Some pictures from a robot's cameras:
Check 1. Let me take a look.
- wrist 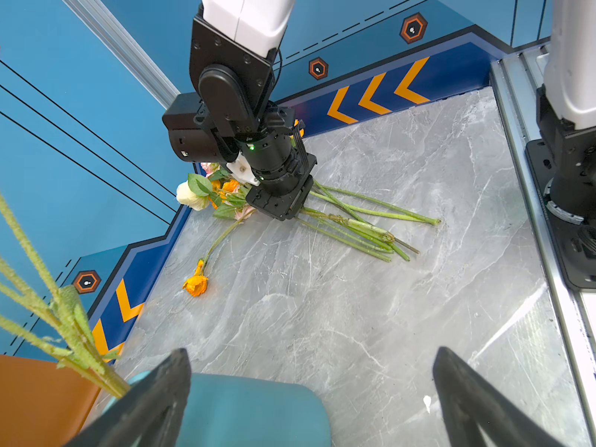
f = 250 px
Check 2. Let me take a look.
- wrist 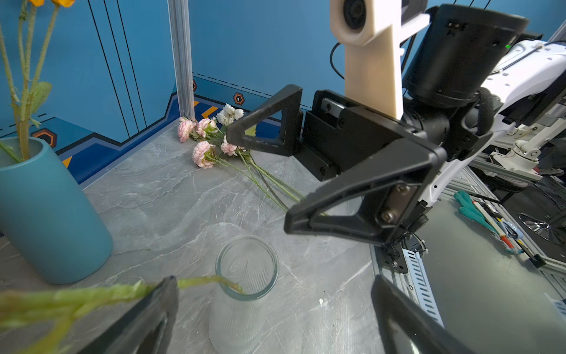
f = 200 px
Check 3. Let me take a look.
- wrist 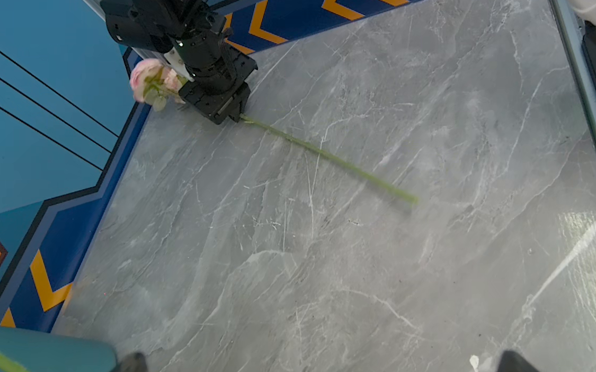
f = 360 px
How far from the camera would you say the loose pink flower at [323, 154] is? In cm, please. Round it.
47 centimeters
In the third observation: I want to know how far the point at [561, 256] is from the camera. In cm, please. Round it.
29 centimeters
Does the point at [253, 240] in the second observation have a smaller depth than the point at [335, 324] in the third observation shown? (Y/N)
Y
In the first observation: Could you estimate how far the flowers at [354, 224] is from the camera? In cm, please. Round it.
38 centimeters
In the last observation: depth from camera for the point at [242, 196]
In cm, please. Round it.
51 centimeters
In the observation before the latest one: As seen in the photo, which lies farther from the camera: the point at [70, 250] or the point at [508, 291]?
The point at [508, 291]
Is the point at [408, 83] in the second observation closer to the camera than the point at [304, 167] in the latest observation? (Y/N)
Y
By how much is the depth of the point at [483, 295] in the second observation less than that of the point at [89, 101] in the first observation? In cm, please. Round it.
9 centimeters
